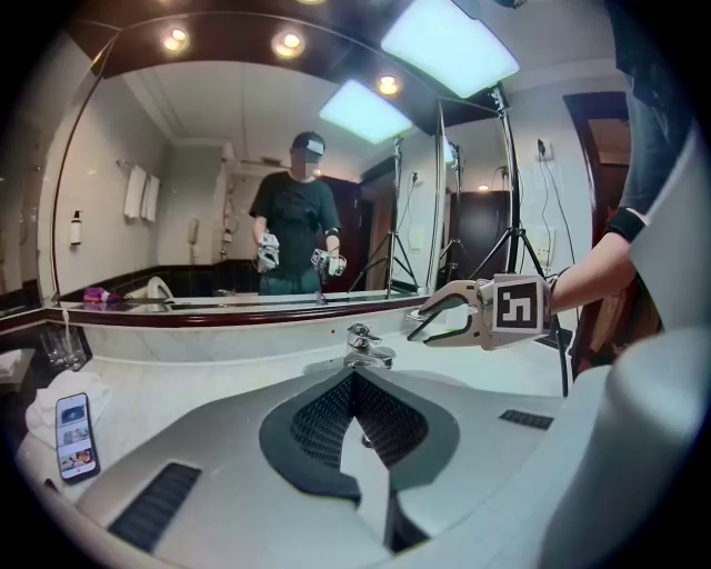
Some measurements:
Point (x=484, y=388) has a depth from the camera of 30.0 centimeters.
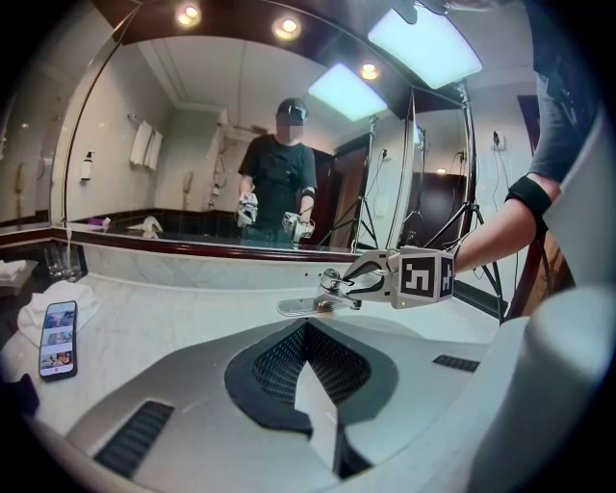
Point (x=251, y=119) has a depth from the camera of 143.8 centimeters.
